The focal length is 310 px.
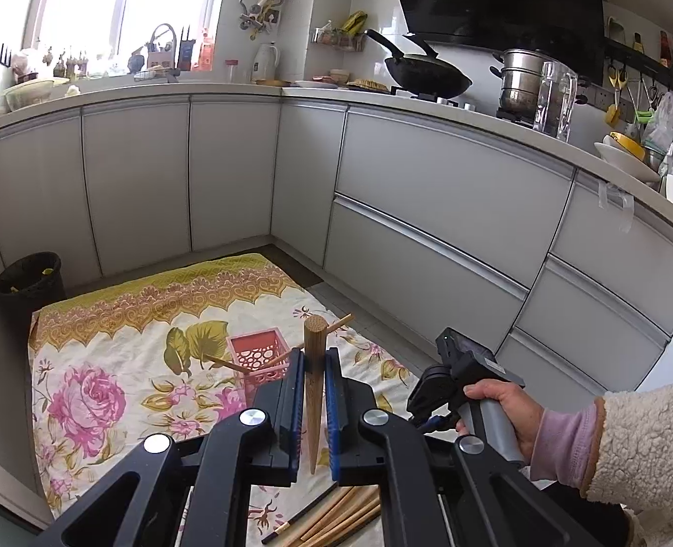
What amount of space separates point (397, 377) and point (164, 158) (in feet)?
3.343

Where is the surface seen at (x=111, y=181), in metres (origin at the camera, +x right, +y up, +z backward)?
(-0.760, 0.322, -0.810)

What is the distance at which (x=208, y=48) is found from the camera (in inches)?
47.87

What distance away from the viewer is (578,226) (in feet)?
1.763

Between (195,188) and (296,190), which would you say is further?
(296,190)

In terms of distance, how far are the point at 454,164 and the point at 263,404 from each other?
2.610ft

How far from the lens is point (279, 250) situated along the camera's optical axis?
148.0cm

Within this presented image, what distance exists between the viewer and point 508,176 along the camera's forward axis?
25.15 inches

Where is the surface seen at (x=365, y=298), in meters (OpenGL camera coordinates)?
(0.107, -0.091, -1.135)

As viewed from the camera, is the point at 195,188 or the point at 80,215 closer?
the point at 80,215

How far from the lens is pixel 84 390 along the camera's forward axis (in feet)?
1.105

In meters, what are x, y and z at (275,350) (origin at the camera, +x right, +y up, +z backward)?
(-0.091, -0.115, -0.442)

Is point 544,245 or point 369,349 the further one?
point 544,245

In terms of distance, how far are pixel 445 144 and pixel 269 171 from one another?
2.641 feet

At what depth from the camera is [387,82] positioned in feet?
4.419

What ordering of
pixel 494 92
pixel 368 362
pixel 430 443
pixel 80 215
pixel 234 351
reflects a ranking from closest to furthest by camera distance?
pixel 430 443, pixel 234 351, pixel 368 362, pixel 80 215, pixel 494 92

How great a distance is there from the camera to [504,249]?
0.698 metres

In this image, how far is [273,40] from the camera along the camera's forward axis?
1.388 m

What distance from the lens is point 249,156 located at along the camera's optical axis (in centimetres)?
117.2

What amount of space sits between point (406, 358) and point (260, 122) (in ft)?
3.486

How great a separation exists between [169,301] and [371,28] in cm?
165.0

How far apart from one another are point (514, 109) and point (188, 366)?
3.499 feet

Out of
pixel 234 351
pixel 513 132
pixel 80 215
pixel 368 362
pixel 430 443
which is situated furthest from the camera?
pixel 80 215
